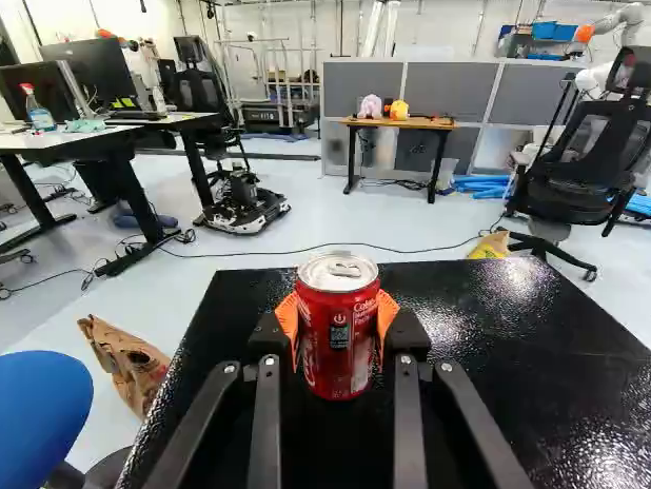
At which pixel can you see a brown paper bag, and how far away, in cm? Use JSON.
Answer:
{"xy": [124, 363], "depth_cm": 79.7}

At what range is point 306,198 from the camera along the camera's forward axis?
260.4 cm

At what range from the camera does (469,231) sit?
2.042 m

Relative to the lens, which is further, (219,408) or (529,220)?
(529,220)

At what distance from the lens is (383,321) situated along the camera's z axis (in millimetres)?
151

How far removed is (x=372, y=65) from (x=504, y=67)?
47.65 inches

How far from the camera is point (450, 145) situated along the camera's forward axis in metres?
2.727

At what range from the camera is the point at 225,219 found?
1.948 m

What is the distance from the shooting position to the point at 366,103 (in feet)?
7.344

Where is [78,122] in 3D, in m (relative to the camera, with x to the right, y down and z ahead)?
(-1.306, -0.643, 1.379)

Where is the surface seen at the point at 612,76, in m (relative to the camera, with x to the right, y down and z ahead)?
(1.286, -0.757, 1.053)

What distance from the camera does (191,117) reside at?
1.719 m

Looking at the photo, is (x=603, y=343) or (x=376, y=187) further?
(x=376, y=187)

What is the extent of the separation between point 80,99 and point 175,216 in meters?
0.977

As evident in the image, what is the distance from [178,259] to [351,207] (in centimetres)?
150.0

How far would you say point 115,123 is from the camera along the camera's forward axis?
4.967 ft

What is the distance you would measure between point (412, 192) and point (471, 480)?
2.879m

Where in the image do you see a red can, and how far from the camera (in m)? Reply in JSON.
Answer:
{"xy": [339, 347], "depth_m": 0.163}

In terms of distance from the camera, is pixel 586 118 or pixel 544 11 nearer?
pixel 586 118
